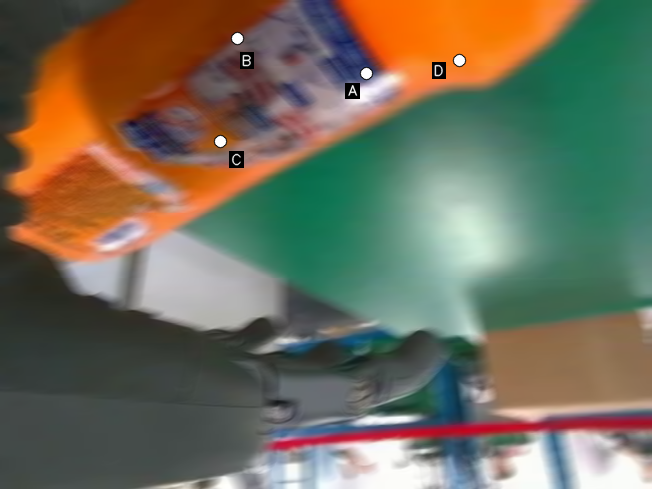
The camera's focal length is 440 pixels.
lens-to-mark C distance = 151 millimetres
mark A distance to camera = 128 millimetres
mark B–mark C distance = 37 millimetres
